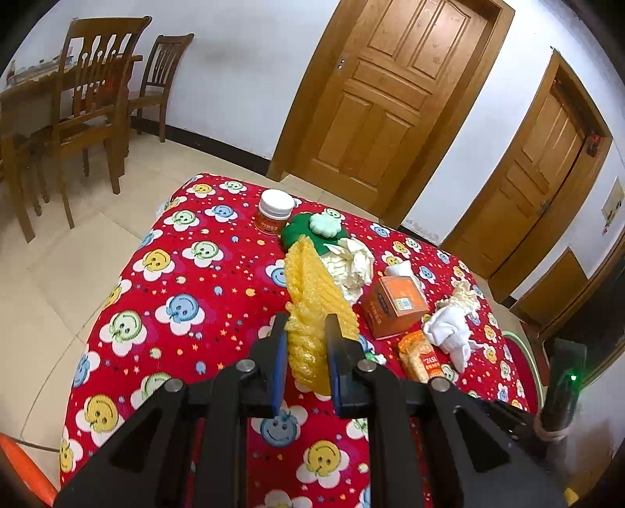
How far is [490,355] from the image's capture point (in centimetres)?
26.8

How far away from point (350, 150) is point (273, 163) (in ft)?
1.772

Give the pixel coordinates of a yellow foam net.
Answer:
(312, 297)

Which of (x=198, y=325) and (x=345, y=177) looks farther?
(x=345, y=177)

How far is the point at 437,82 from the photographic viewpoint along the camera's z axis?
1.084 m

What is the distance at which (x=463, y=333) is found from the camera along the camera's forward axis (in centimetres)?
22.6

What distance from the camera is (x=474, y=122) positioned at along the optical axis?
1008 millimetres

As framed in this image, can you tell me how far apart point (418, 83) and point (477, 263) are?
1588 mm

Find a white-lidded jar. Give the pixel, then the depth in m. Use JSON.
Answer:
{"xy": [275, 211], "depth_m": 0.264}

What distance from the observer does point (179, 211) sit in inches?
9.93

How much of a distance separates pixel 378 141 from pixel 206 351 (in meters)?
1.654

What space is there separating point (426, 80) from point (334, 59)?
61.3cm

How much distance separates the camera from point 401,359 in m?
0.208

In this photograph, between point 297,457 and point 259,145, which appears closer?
point 297,457

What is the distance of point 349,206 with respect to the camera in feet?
5.671

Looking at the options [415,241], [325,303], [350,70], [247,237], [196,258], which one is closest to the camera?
[325,303]

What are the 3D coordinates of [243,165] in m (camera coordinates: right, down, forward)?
(-0.475, -0.664, 1.589)

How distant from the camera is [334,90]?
1319 mm

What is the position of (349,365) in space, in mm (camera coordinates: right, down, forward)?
(14, 38, 79)
